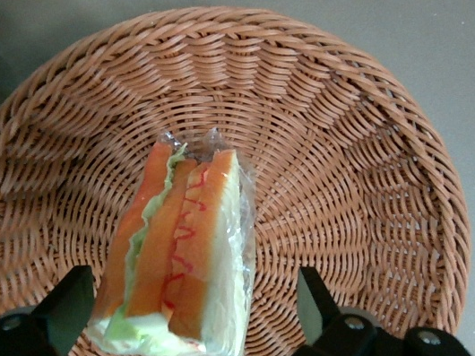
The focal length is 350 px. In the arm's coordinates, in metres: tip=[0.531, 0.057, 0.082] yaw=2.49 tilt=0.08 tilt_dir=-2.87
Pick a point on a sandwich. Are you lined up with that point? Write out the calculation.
Sandwich: at (181, 251)
Where the gripper would land: (198, 273)
Gap right in the image ≈ -0.005 m
Gap up in the image ≈ 0.020 m
Image right, in the arm's axes = (cos(yaw), sin(yaw)) = (cos(2.49), sin(2.49)) = (-0.795, 0.606)
Image up, in the arm's axes = (-sin(yaw), cos(yaw)) = (-0.606, -0.795)
Move = gap right * image right + gap up * image up = -0.005 * (-0.795, 0.606) + 0.020 * (-0.606, -0.795) = (-0.008, -0.019) m
New position = tip + move = (0.531, 0.057) + (-0.008, -0.019) = (0.523, 0.038) m
Length of the move = sqrt((-0.008)^2 + (-0.019)^2) = 0.021 m
Lined up (within 0.02 m)? 0.021 >= 0.02, so no
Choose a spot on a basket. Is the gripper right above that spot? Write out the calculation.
Basket: at (356, 148)
Where the gripper would land: (198, 273)
Gap right in the image ≈ 0.101 m
Gap up in the image ≈ 0.054 m
Image right, in the arm's axes = (cos(yaw), sin(yaw)) = (cos(2.49), sin(2.49)) = (-0.795, 0.606)
Image up, in the arm's axes = (-sin(yaw), cos(yaw)) = (-0.606, -0.795)
Move = gap right * image right + gap up * image up = 0.101 * (-0.795, 0.606) + 0.054 * (-0.606, -0.795) = (-0.113, 0.018) m
New position = tip + move = (0.531, 0.057) + (-0.113, 0.018) = (0.418, 0.075) m
Length of the move = sqrt((-0.113)^2 + 0.018^2) = 0.114 m
Lined up (within 0.02 m)? 0.114 >= 0.02, so no
